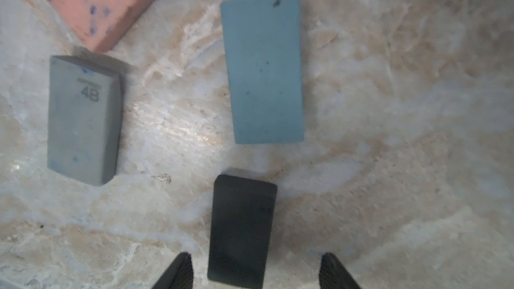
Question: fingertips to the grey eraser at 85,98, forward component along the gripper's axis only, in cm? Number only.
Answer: 2.3

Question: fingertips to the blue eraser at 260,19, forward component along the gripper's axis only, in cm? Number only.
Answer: 1.9

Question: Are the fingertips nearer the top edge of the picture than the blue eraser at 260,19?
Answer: no

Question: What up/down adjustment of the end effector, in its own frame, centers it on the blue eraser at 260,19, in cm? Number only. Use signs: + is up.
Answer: 8.3

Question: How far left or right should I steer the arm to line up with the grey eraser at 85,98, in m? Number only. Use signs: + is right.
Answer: -0.065

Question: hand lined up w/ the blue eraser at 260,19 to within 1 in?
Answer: no

